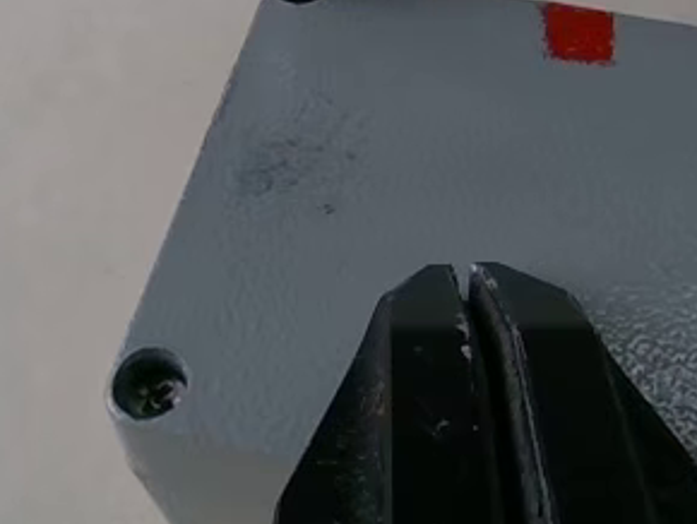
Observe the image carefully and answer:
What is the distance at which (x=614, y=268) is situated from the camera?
108mm

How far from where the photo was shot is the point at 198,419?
0.097m

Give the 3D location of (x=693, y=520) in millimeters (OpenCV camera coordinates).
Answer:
(24, 18, 65)

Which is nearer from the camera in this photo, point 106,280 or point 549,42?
point 549,42

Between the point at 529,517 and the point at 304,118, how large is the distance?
0.066 m

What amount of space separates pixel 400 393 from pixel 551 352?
0.049 feet

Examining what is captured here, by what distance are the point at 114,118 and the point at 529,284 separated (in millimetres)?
112

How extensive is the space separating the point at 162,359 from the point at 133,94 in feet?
0.324

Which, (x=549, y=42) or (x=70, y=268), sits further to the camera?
(x=70, y=268)

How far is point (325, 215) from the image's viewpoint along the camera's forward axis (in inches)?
4.35

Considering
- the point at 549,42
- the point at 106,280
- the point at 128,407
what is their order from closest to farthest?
the point at 128,407 → the point at 549,42 → the point at 106,280

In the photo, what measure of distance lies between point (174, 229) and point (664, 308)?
56 millimetres

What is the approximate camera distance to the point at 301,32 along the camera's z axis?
123mm

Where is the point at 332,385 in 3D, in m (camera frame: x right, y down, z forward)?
(-0.002, 0.013, 0.099)

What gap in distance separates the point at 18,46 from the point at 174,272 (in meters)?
0.109

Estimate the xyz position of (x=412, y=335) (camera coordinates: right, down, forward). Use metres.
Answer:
(0.006, 0.006, 0.085)

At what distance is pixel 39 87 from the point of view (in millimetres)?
188

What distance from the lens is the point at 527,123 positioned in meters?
0.118

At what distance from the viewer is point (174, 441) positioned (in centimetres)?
9.6

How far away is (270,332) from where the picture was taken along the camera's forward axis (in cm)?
10.3

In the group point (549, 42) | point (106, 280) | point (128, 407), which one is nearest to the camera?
point (128, 407)

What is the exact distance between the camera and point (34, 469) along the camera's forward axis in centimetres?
14.9
